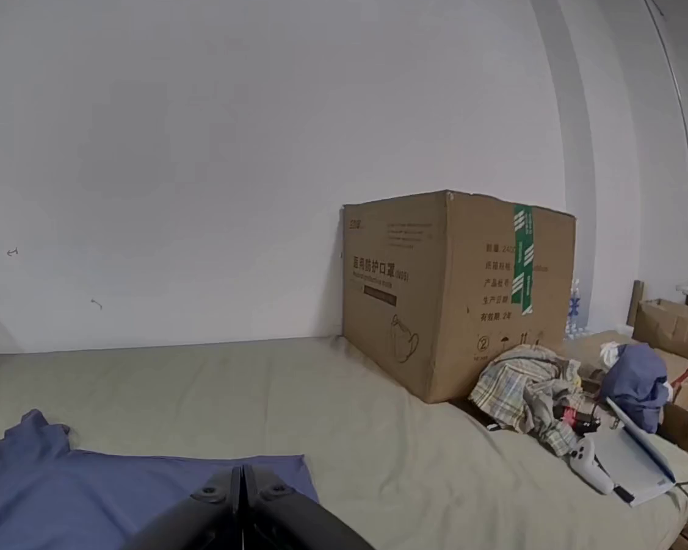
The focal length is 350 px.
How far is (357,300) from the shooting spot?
1.23 m

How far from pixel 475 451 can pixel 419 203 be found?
0.57 meters

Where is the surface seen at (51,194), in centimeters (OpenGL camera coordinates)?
(-99.7, 32.9, -90.2)

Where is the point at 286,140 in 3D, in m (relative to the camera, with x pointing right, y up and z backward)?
(-0.187, 0.493, -1.205)

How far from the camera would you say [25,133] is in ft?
2.71

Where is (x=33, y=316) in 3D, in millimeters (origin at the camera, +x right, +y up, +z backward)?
(-1120, -122, -905)

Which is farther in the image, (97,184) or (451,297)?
(97,184)

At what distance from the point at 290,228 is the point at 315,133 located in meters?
0.37

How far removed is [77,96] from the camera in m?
0.89

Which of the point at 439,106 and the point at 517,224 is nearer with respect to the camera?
the point at 517,224

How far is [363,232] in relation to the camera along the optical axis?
1.17 metres

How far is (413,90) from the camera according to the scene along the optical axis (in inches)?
53.15

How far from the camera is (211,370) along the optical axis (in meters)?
0.92

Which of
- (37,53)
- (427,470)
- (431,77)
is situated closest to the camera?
(427,470)

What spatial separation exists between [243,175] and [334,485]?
3.367 ft

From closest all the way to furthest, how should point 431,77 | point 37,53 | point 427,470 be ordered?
point 427,470 < point 37,53 < point 431,77

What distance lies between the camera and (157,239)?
1.08 metres

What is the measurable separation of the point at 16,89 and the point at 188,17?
72.0cm

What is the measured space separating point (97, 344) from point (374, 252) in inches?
40.81

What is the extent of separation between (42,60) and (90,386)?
48.92 inches

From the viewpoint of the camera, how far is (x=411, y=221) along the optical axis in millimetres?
897

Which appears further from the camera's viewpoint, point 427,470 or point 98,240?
point 98,240

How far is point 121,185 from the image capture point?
39.51 inches
